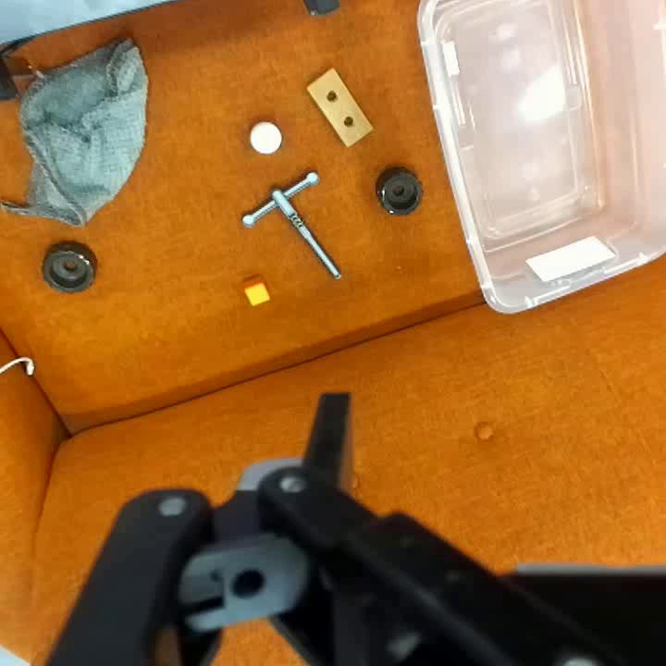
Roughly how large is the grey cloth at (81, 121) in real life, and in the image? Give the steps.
True size ≈ 19.9 cm
Edges: (63, 222), (95, 51)
Size in pixels = √((95 - 63)² + (222 - 51)²) = 174 px
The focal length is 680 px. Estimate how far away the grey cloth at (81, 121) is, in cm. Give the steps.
Depth = focal length × true size / size in pixels = 680 × 19.9 / 174 = 77.8 cm
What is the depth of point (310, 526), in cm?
10.4
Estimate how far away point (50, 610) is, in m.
0.72
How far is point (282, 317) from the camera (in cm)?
94.3
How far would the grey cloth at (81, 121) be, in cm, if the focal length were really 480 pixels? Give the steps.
Depth = focal length × true size / size in pixels = 480 × 19.9 / 174 = 54.9 cm
